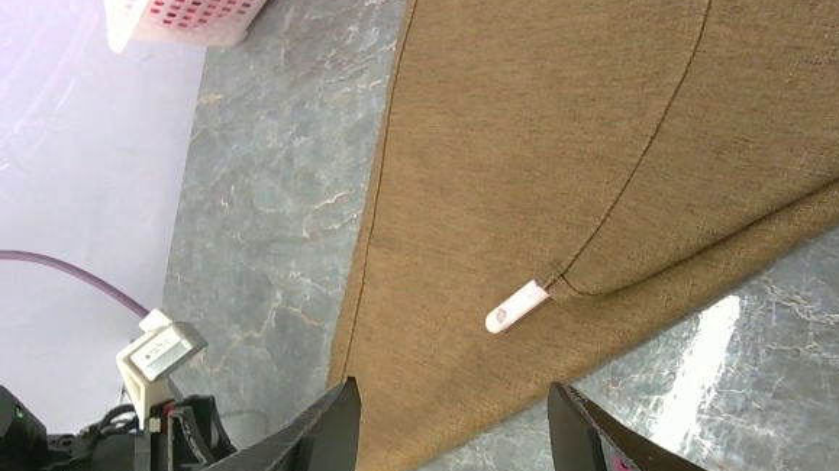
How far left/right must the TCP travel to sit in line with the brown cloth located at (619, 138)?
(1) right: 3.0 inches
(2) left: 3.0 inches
1
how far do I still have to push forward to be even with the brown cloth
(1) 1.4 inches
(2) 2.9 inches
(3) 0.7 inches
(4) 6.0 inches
4
